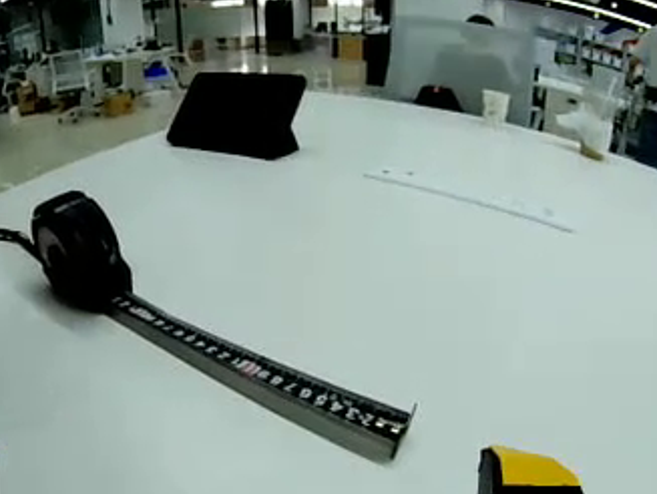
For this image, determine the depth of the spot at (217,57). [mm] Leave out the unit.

4588

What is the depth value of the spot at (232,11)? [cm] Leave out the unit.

472.5

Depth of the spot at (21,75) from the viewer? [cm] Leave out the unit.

412.8

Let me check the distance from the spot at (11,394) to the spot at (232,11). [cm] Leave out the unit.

556.0

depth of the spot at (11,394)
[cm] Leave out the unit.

21.0

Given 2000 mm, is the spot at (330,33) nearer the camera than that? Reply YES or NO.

NO

